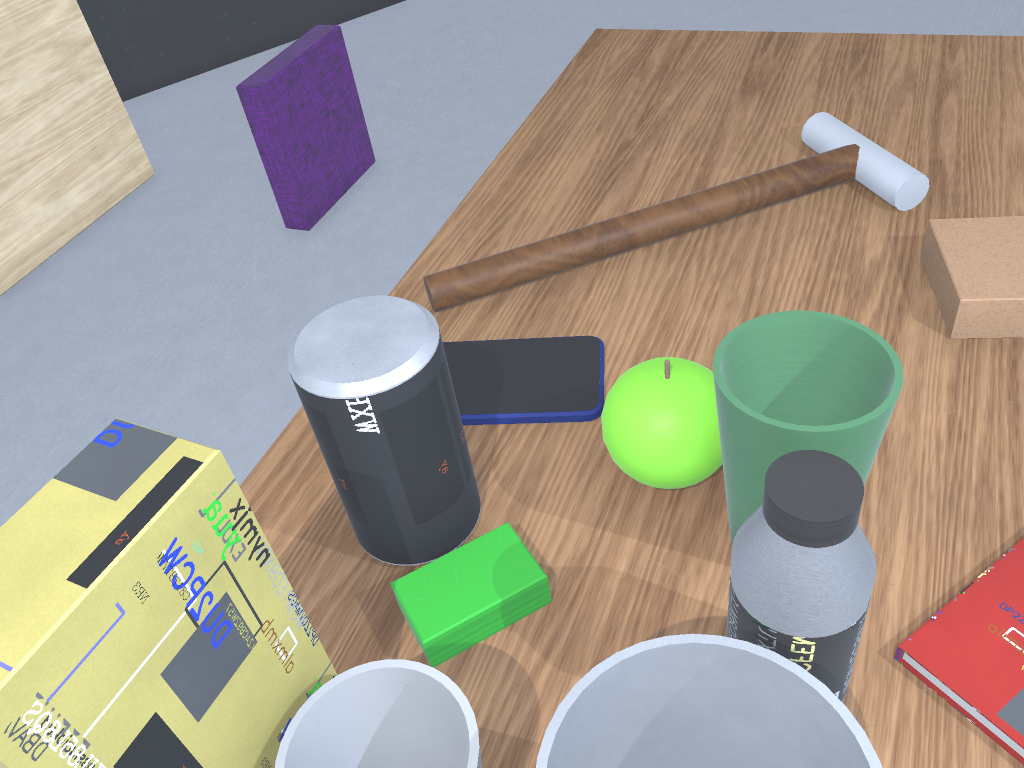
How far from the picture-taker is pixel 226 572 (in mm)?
250

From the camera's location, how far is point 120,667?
22.1 cm

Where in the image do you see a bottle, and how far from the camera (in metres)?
(804, 567), 0.280 metres

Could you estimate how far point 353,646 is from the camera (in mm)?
401

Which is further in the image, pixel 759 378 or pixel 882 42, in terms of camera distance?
pixel 882 42

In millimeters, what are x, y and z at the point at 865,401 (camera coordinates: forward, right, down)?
(362, 147, 7)

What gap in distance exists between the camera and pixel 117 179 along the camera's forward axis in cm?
228.1

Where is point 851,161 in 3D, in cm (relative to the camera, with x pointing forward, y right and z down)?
(61.2, 23.9, -15.6)

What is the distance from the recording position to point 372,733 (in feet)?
1.022

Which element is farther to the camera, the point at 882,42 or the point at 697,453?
the point at 882,42

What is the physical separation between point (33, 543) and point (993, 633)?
1.145 ft

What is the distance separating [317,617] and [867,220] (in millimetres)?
439

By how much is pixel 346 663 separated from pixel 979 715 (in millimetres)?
262

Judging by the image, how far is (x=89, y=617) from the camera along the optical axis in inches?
8.21

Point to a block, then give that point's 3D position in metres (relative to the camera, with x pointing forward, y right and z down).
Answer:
[471, 593], at (0.387, -0.018, 0.093)

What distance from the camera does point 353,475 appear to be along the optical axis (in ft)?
1.262

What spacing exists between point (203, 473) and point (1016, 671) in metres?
0.313

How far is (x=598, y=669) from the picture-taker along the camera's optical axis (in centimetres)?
25.7
